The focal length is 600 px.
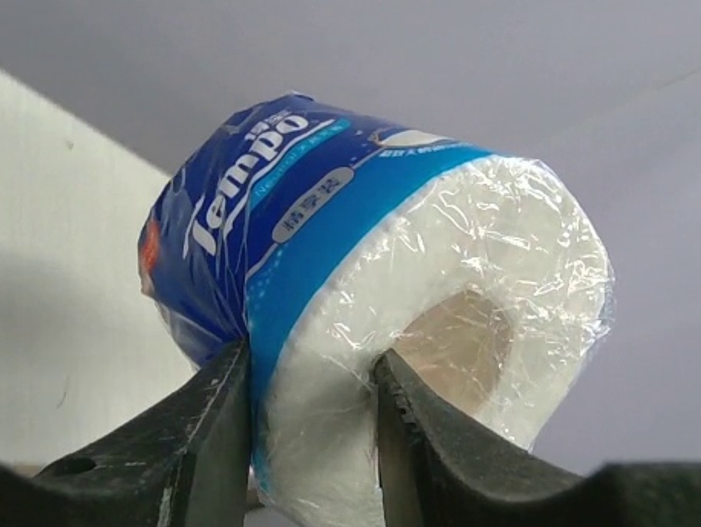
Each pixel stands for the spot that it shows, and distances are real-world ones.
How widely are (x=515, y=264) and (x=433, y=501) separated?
0.283ft

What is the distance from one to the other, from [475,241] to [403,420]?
0.054 m

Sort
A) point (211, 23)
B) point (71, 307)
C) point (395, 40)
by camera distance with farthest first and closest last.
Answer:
1. point (395, 40)
2. point (211, 23)
3. point (71, 307)

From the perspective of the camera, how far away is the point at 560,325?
0.161 metres

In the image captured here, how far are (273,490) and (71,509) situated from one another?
0.325 feet

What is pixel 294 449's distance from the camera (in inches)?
5.17

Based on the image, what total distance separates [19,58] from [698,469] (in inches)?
18.68

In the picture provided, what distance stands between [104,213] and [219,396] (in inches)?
10.07

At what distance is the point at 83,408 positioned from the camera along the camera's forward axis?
0.852 feet

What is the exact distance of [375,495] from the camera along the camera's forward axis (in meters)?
0.145

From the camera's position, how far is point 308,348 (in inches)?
4.78

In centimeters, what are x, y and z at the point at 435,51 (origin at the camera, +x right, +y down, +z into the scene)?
(7.5, -18.7, 54.0)

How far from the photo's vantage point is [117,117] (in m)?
0.491

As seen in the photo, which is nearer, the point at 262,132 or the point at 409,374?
the point at 409,374

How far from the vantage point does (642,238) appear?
2.106ft

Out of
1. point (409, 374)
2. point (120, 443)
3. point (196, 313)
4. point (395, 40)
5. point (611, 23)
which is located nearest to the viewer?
point (120, 443)

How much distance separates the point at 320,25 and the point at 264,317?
1.309 ft

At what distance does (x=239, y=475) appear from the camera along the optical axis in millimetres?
118

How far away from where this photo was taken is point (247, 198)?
0.142 meters

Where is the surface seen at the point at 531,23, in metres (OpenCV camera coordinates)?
(0.160, -0.211, 0.543)

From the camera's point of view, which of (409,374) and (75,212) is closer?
(409,374)

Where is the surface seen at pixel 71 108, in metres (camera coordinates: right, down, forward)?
(-0.220, -0.122, 0.464)

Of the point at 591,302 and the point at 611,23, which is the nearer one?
the point at 591,302
